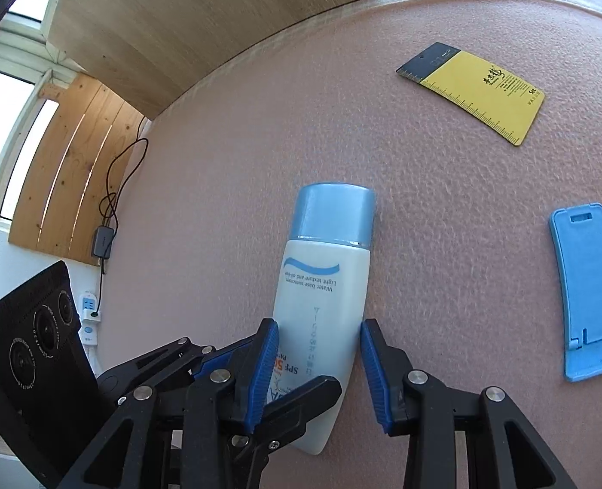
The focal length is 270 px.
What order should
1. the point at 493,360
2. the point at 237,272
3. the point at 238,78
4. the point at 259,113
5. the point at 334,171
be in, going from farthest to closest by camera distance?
1. the point at 238,78
2. the point at 259,113
3. the point at 237,272
4. the point at 334,171
5. the point at 493,360

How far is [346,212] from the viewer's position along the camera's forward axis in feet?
0.381

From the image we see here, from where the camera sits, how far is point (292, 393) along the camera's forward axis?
0.306ft

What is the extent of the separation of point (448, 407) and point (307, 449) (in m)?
0.091

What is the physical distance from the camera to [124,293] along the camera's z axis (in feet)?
1.137

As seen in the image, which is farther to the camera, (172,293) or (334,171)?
(172,293)

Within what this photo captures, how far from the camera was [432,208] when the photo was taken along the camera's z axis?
0.119 meters

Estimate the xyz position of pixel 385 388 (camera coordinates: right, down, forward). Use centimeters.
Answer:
(2.6, 4.4, 7.0)

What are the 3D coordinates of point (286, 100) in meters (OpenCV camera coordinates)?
(-0.014, -0.127, 0.210)

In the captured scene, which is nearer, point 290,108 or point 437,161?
point 437,161

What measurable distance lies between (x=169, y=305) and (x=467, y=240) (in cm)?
26.2

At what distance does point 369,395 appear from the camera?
4.48 inches

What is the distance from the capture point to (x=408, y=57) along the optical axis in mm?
146

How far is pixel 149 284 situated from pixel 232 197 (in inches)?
6.73

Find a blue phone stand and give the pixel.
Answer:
[587,290]

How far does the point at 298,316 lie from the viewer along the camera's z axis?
0.378 feet

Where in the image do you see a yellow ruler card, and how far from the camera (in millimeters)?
(475, 93), 112 millimeters

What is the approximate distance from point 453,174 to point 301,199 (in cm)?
7.9

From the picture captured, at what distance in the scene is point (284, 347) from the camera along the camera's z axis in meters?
0.116
